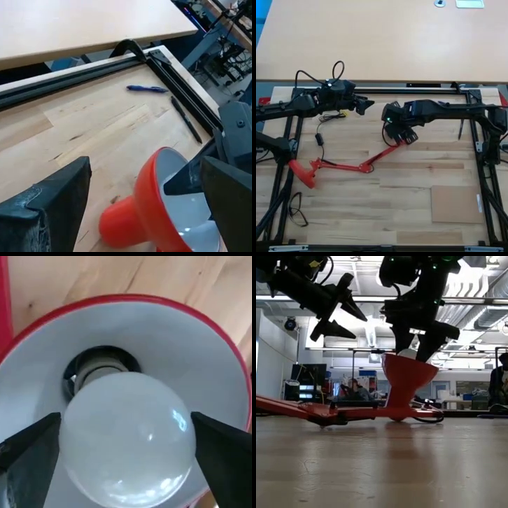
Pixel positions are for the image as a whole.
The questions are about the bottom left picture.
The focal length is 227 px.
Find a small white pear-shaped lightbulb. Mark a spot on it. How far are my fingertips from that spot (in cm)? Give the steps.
Where the fingertips would meet: at (126, 421), depth ≈ 10.9 cm
Small white pear-shaped lightbulb: at (123, 434), depth ≈ 8.8 cm
Ahead = object depth - fingertip depth = 8.8 - 10.9 = -2.1 cm
Right of the fingertips ≈ -0.3 cm
Down from the fingertips ≈ 0.2 cm
Distance = √(ahead² + right² + down²) = √((-2.1)² + (-0.3)² + 0.2²) = 2.1 cm
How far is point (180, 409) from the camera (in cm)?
9.2
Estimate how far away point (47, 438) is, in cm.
8.5
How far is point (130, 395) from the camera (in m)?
0.09
